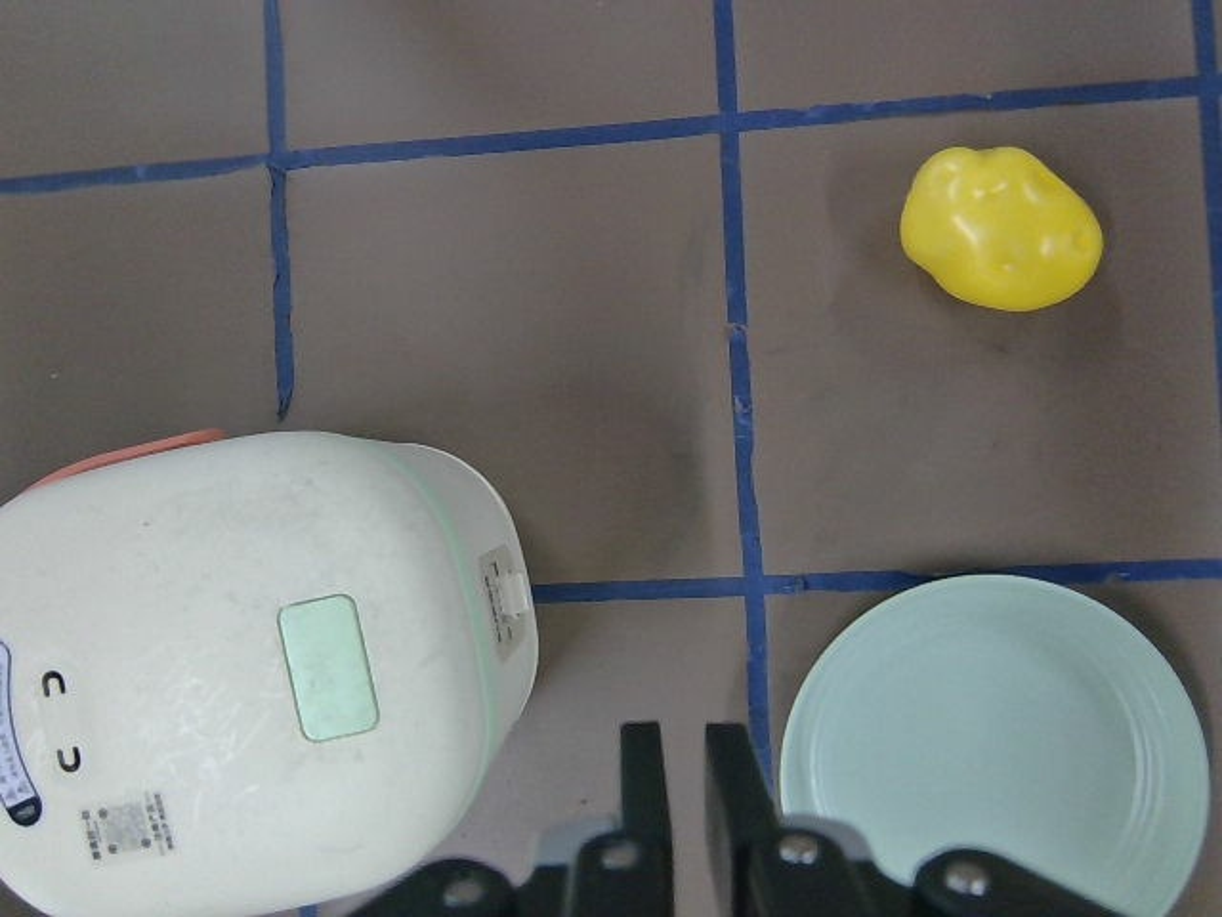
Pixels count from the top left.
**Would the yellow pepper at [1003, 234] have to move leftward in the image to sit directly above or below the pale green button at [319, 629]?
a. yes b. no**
a.

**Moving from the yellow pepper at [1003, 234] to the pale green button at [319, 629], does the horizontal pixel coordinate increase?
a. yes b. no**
b.

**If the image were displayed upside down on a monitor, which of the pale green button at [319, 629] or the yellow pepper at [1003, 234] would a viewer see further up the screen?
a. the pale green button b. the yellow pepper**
a.

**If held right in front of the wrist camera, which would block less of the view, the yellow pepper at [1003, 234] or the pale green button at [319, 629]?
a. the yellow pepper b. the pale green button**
b.

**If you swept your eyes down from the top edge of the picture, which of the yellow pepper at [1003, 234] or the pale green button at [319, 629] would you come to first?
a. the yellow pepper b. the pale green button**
a.

